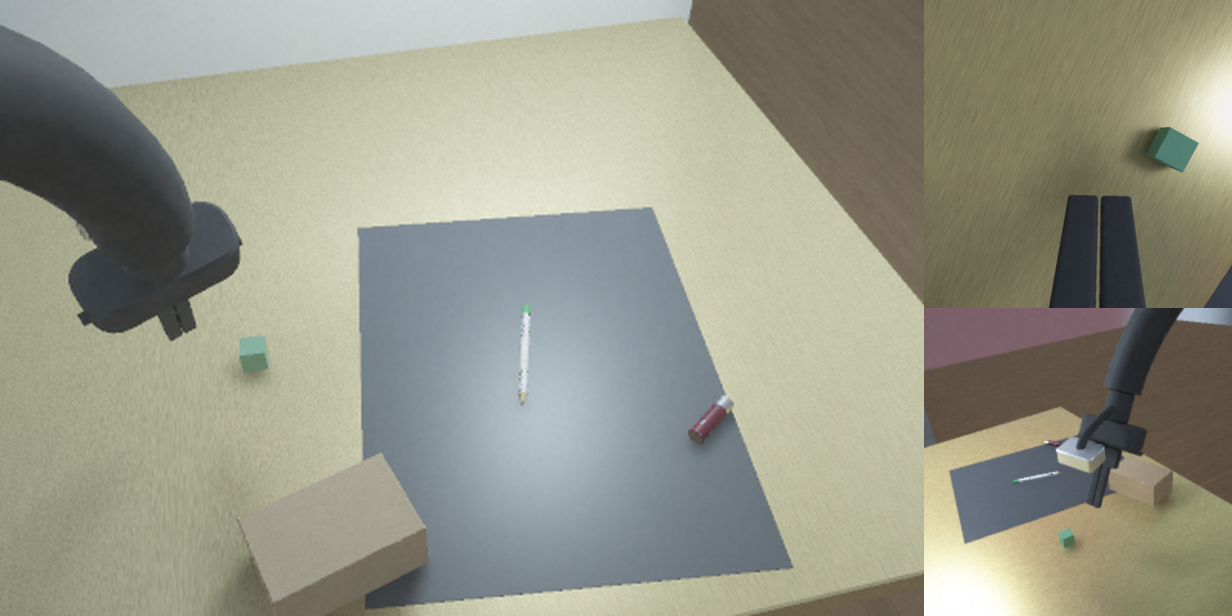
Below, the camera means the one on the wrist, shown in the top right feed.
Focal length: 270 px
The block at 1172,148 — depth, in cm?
17.6 centimetres.
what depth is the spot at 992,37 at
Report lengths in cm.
Approximately 19.2 centimetres.
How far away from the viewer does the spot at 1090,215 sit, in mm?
The spot at 1090,215 sits about 92 millimetres away.
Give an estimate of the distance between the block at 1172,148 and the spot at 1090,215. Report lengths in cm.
They're about 10.6 centimetres apart.
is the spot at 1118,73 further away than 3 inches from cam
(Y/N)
Y
